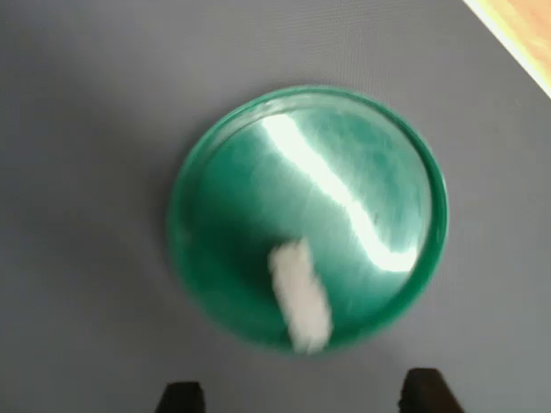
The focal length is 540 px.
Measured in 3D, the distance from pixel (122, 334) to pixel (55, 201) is 5 cm.
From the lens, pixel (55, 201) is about 18 cm away.
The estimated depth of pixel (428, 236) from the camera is 19 cm.
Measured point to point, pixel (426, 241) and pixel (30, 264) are 14 cm apart.
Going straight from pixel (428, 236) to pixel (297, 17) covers 9 cm.
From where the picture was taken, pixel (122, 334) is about 19 cm away.
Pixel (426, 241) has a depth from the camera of 19 cm.
